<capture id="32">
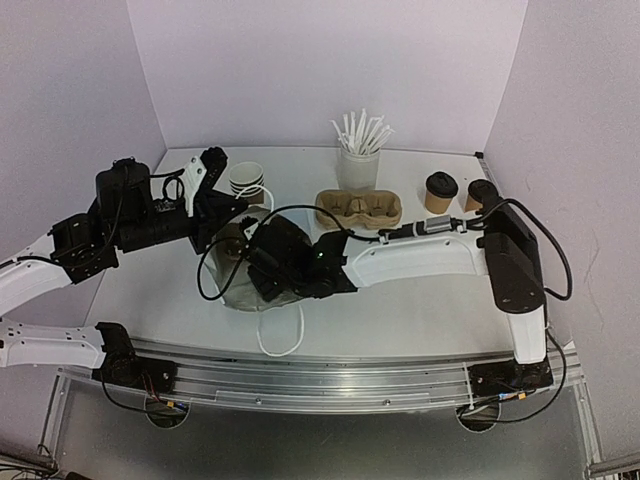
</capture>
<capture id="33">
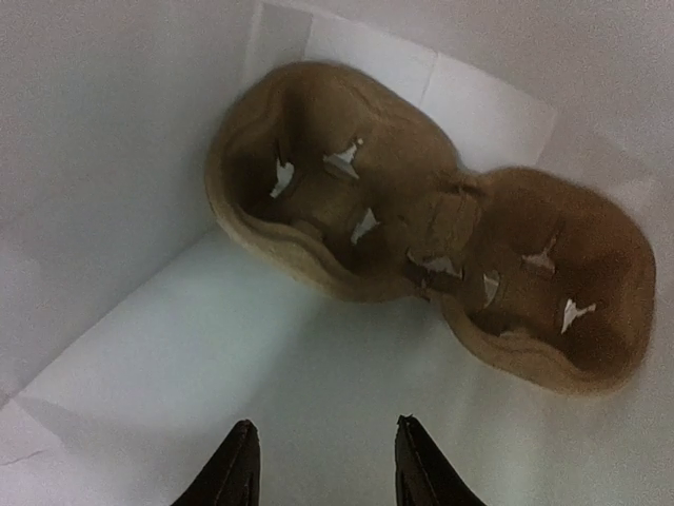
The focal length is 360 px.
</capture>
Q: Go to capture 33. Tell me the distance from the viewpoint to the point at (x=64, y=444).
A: 160mm
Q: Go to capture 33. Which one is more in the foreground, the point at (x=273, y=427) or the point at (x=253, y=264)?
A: the point at (x=273, y=427)
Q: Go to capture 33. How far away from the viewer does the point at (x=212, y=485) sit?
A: 61mm
